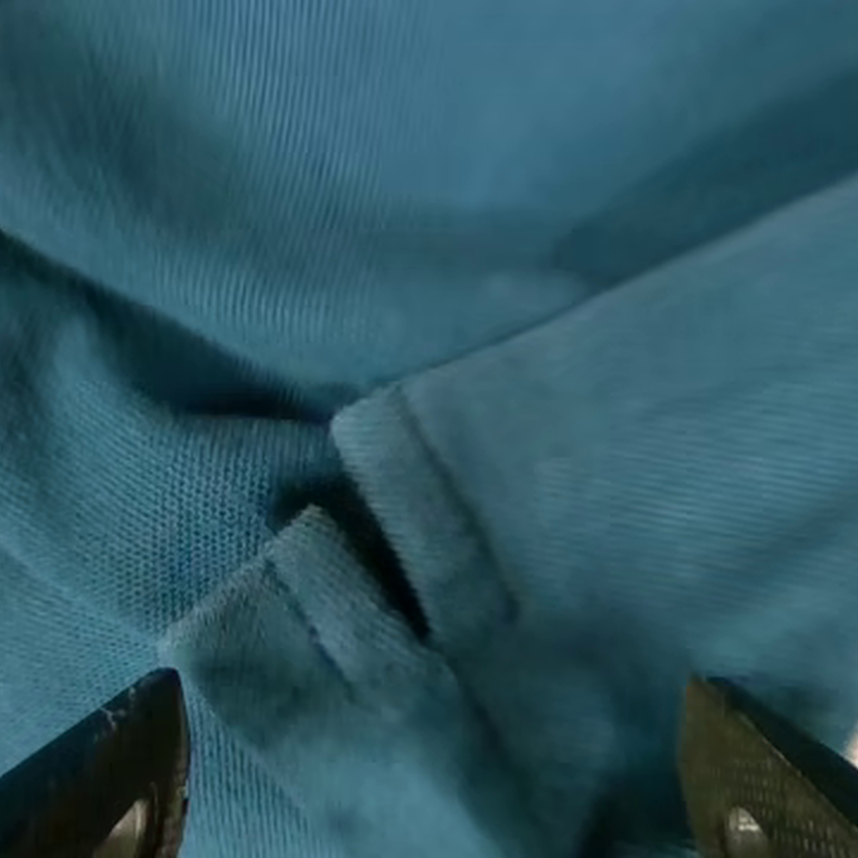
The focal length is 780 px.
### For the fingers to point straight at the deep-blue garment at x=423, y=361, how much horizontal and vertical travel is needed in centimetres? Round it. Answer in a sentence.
The alignment correction needed for the deep-blue garment at x=423, y=361 in the tool frame is 0 centimeters left and 3 centimeters up.

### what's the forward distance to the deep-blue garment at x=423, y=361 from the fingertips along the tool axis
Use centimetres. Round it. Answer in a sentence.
The axial distance from the jaws to the deep-blue garment at x=423, y=361 is 4 centimeters.

